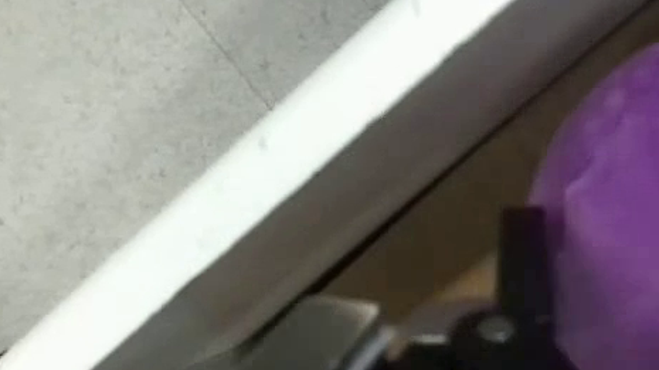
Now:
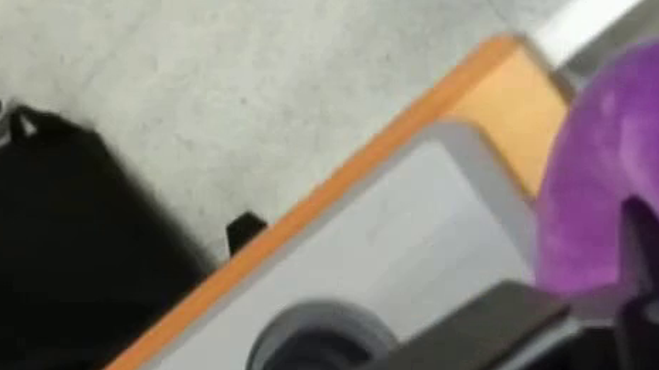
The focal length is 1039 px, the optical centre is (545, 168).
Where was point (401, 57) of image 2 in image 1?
[177, 171]
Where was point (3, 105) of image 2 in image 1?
out of view
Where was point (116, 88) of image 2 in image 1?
out of view
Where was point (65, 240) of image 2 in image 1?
out of view
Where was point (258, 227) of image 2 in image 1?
hidden
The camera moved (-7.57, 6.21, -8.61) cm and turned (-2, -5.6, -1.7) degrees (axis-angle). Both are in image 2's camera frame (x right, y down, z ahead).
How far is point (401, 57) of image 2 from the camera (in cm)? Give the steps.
Same point in image 1: (177, 171)
Lens distortion: small
Corrected for the turn = (177, 171) rotated by (2, 5.6, 1.7) degrees = (288, 126)
Shift in x = 288 - 401 = -113 px
Pixels from centre = 288 - 545 = -257 px
Depth = (focal length * move right - pixels from centre * move ahead) / shift = (1039 * (-7.57) - (-257) * (-8.61)) / (-113) = (-7865.23 - 2212.77) / (-113) = -10078 / (-113) = 89.2 cm
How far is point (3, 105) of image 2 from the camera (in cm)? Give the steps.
Same point in image 1: out of view, so can't triangulate
Depth ~ 107.1 cm
